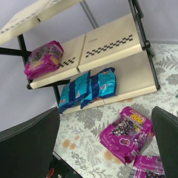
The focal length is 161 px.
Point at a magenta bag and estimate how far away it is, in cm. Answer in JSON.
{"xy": [43, 59], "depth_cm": 61.0}
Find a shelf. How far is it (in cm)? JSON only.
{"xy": [110, 44], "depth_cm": 57.7}
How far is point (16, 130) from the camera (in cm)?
8.8
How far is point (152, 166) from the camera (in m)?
0.440
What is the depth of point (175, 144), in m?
0.098
